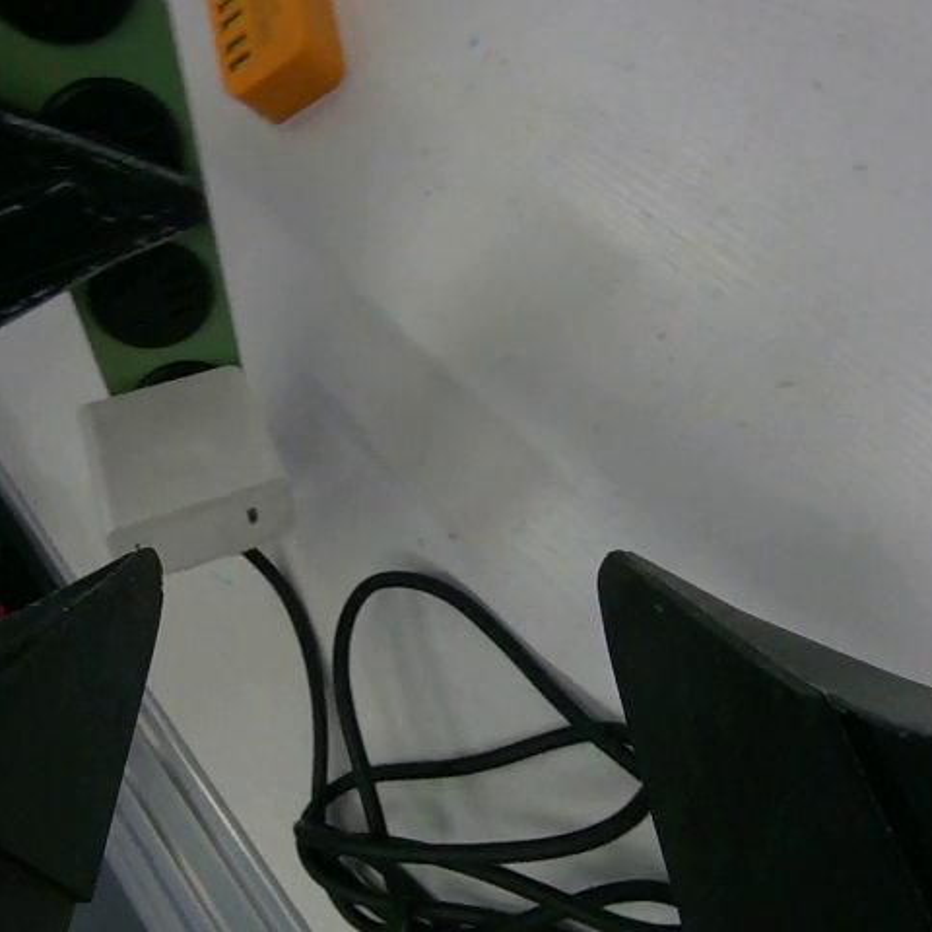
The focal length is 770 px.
If the photo were rotated 90 degrees clockwise, which would be further left: the white charger cube at (191,486) or the green power strip?
The white charger cube.
To have a horizontal scan of the image reach the white charger cube at (191,486) only after the green power strip, should it begin at the right or left edge?
Left.
For a person standing where the camera is and facing the same way, which hand, left or right, is nearer to the green power strip?
Left.
Scanning this photo from top to bottom, which do you reach first, the green power strip or the white charger cube at (191,486)?
The green power strip.
